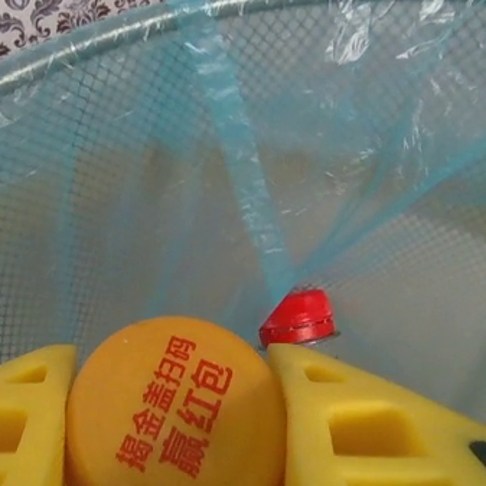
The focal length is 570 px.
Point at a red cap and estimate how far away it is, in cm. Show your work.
Pixel: (297, 317)
Edge pixels: (264, 322), (332, 312)
Apparent size = √((332 - 264)² + (322 - 312)²) = 69 px
True size ≈ 2.6 cm
Depth = focal length · true size / apparent size = 570 · 2.6 / 69 = 21.5 cm
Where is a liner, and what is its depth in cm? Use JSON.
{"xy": [408, 183], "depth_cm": 18.4}
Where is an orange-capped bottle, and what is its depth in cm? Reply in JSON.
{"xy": [175, 443], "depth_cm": 7.2}
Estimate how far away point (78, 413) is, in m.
0.074
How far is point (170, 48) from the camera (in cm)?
15.7
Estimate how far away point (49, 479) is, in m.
0.067
